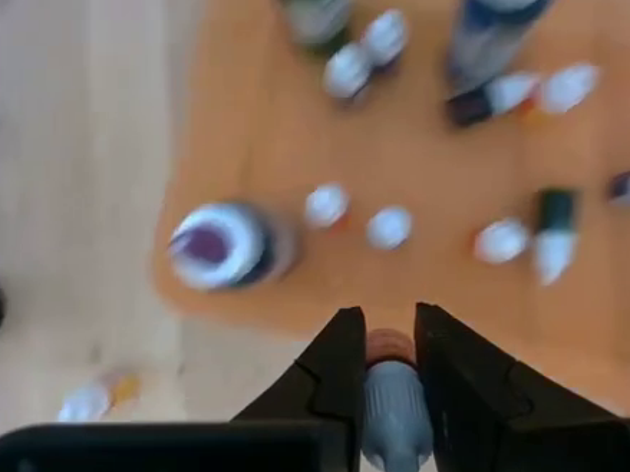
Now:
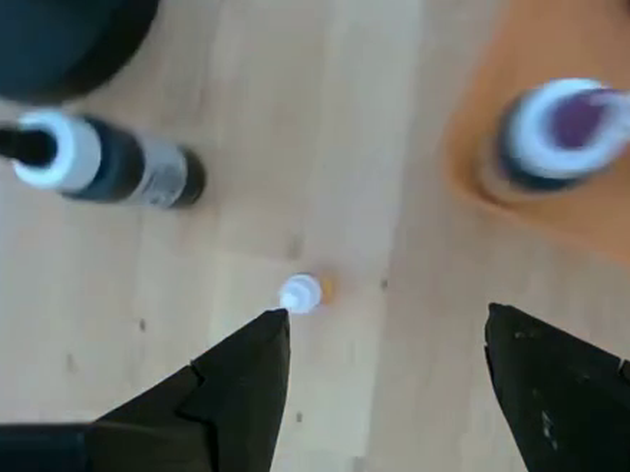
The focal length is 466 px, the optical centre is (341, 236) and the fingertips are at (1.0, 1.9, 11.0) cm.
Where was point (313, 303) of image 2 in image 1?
[104, 407]
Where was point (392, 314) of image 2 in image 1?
[192, 396]
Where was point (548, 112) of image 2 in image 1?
[189, 243]
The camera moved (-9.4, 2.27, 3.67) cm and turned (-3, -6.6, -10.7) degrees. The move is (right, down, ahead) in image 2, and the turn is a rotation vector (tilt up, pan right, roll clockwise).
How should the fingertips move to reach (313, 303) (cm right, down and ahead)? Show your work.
In image 1: (104, 407)
Lens distortion: small
Without the rotation = (104, 407) rotated by (3, 6.6, 10.7) degrees = (148, 333)
Parallax in x = 148 − 313 = -165 px
Pixels from centre = 148 − 341 = -193 px
Depth = (focal length × move right − pixels from centre × move ahead) / parallax = (466 × (-9.4) − (-193) × 3.67) / (-165) = (-4380.4 − (-708.31)) / (-165) = -3672.09 / (-165) = 22.3 cm
Right of the camera = (x − centre x) × depth / focal length = (313 − 341) × 22.3 / 466 = -1.3 cm
Down from the camera = (y − centre y) × depth / focal length = (303 − 236) × 22.3 / 466 = 3.2 cm
From the fingertips = (right, down, depth) − fingertips = (-1.3, 3.2, 22.3) − (1.0, 1.9, 11.0) = (-2.3, 1.3, 11.3) cm
Between the fingers? no
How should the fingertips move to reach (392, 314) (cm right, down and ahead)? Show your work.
In image 1: (192, 396)
Lens distortion: small
Without the rotation = (192, 396) rotated by (3, 6.6, 10.7) degrees = (227, 341)
Parallax in x = 227 − 392 = -165 px
Pixels from centre = 227 − 341 = -114 px
Depth = (focal length × move right − pixels from centre × move ahead) / parallax = (466 × (-9.4) − (-114) × 3.67) / (-165) = (-4380.4 − (-418.38)) / (-165) = -3962.02 / (-165) = 24.0 cm
Right of the camera = (x − centre x) × depth / focal length = (392 − 341) × 24.0 / 466 = 2.6 cm
Down from the camera = (y − centre y) × depth / focal length = (314 − 236) × 24.0 / 466 = 4.0 cm
From the fingertips = (right, down, depth) − fingertips = (2.6, 4.0, 24.0) − (1.0, 1.9, 11.0) = (1.6, 2.1, 13.0) cm
Between the fingers? no
